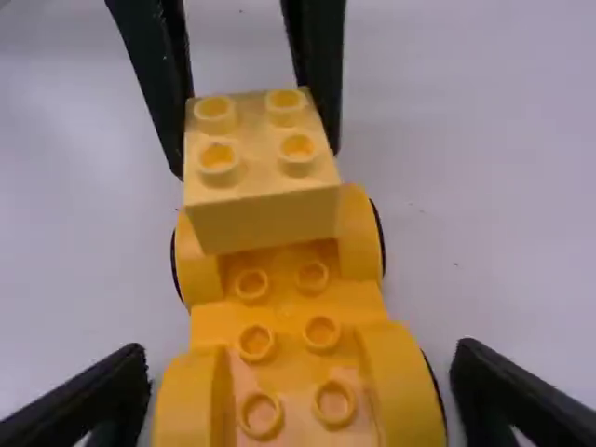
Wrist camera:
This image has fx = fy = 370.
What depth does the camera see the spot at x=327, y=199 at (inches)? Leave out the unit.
3.1

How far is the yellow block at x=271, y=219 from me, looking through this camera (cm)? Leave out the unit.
7.9

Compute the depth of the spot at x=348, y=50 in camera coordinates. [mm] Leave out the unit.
234

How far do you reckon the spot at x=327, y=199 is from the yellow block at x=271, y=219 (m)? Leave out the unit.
0.013

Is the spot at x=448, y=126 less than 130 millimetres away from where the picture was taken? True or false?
false

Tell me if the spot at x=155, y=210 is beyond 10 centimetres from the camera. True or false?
true

